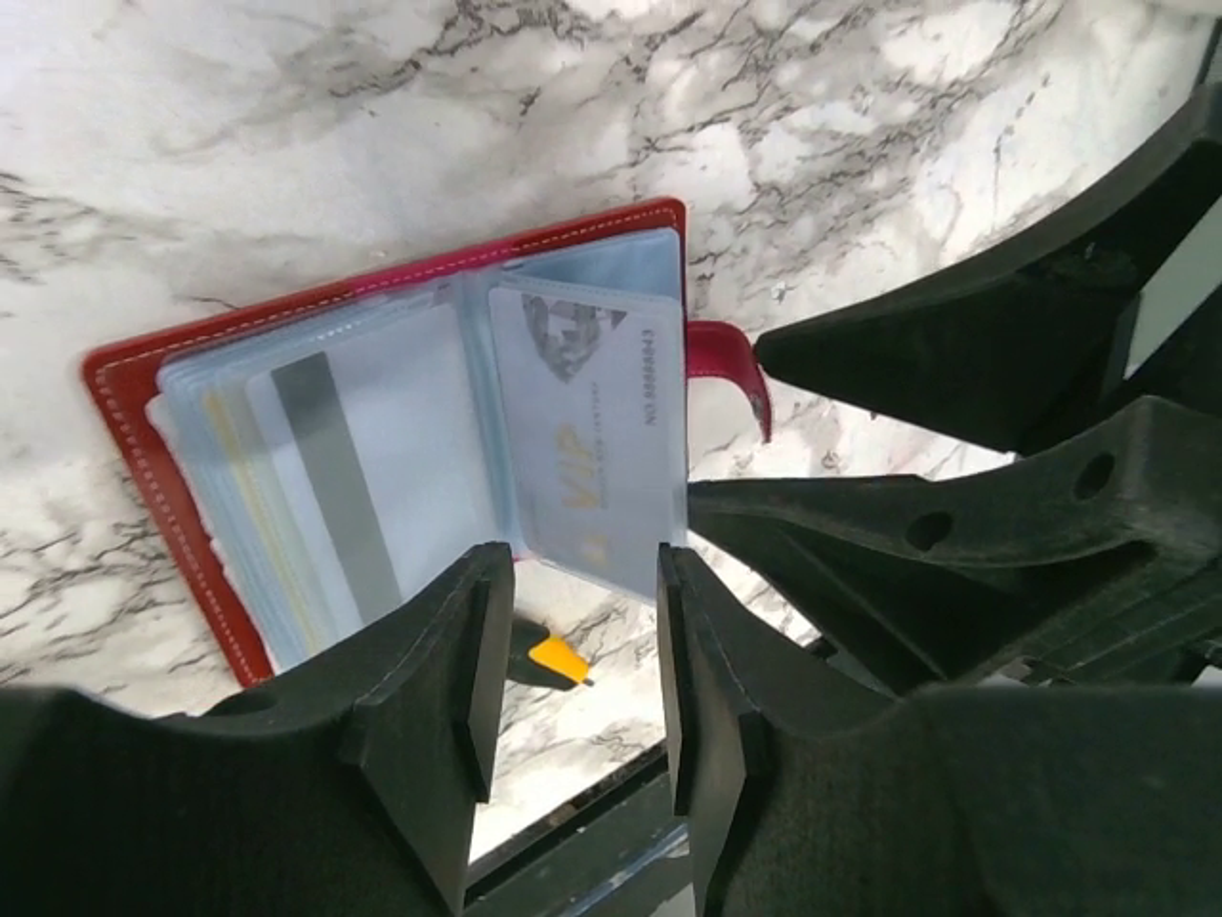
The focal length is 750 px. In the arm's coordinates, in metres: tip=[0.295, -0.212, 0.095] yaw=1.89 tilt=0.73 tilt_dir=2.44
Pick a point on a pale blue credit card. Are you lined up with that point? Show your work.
Pale blue credit card: at (596, 430)
Spot straight below the gripper: (433, 436)
Offset right in the picture ≈ 0.031 m
Offset up in the picture ≈ 0.005 m
Picture right, in the arm's axes = (cos(yaw), sin(yaw)) = (cos(1.89), sin(1.89)) = (-0.314, 0.949)
Picture up, in the arm's axes = (-sin(yaw), cos(yaw)) = (-0.949, -0.314)
Move = offset right × picture right + offset up × picture up = 0.031 × (-0.314, 0.949) + 0.005 × (-0.949, -0.314) = (-0.014, 0.028) m
Goal = tip + move = (0.295, -0.212) + (-0.014, 0.028) = (0.281, -0.184) m
Length of the move = √((-0.014)² + 0.028²) = 0.031 m
Lined up (within 0.02 m)? 0.031 ≥ 0.02, so no
